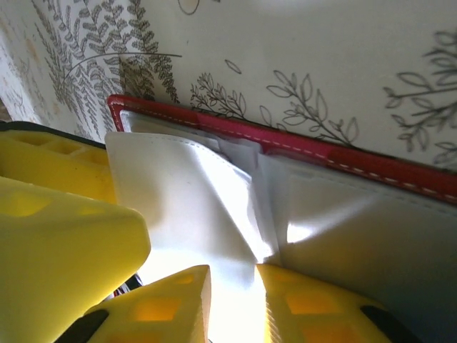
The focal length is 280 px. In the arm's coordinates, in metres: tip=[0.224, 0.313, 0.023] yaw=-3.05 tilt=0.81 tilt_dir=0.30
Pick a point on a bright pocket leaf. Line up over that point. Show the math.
Bright pocket leaf: at (178, 207)
Spot straight below the gripper: (243, 269)
Error right in the image ≈ -0.029 m
Error up in the image ≈ 0.013 m
Image right, in the arm's axes = (cos(yaw), sin(yaw)) = (cos(-3.05), sin(-3.05)) = (-0.996, -0.091)
Image up, in the arm's axes = (-sin(yaw), cos(yaw)) = (0.091, -0.996)
Move = error right × image right + error up × image up = -0.029 × (-0.996, -0.091) + 0.013 × (0.091, -0.996) = (0.030, -0.010) m
New position = tip + move = (0.224, 0.313) + (0.030, -0.010) = (0.254, 0.303) m
Distance to move = √(0.030² + (-0.010)²) = 0.032 m
Already lined up (within 0.02 m)? 0.032 ≥ 0.02, so no
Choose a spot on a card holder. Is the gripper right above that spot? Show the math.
Card holder: at (343, 161)
Spot straight below the gripper: (243, 269)
Error right in the image ≈ 0.022 m
Error up in the image ≈ 0.051 m
Image right, in the arm's axes = (cos(yaw), sin(yaw)) = (cos(-3.05), sin(-3.05)) = (-0.996, -0.091)
Image up, in the arm's axes = (-sin(yaw), cos(yaw)) = (0.091, -0.996)
Move = error right × image right + error up × image up = 0.022 × (-0.996, -0.091) + 0.051 × (0.091, -0.996) = (-0.017, -0.053) m
New position = tip + move = (0.224, 0.313) + (-0.017, -0.053) = (0.207, 0.260) m
Distance to move = √((-0.017)² + (-0.053)²) = 0.056 m
Lined up (within 0.02 m)? 0.056 ≥ 0.02, so no
